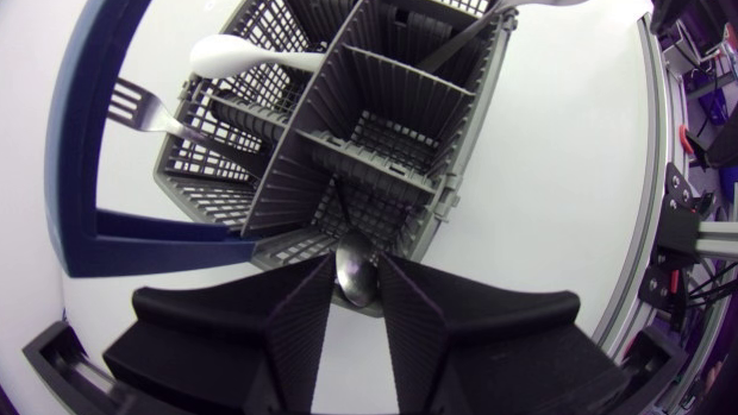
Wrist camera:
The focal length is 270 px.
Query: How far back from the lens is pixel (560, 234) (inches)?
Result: 8.3 in
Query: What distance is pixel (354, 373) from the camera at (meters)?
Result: 0.230 m
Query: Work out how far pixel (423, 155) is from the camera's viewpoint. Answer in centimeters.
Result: 21.7 cm
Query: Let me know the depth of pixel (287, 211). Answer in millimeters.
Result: 167 mm
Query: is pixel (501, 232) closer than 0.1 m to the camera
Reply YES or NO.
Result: NO
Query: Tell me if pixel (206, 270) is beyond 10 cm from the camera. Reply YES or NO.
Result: YES
